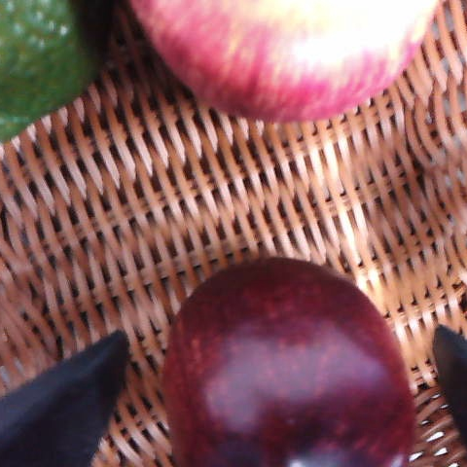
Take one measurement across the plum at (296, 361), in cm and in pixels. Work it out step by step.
Real size ≈ 5.6 cm
Opposite edges: (164, 361), (403, 361)
Apparent size = 403 - 164 = 239 px
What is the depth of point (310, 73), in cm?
8.4
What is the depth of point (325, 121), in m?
0.144
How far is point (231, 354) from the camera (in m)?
0.094
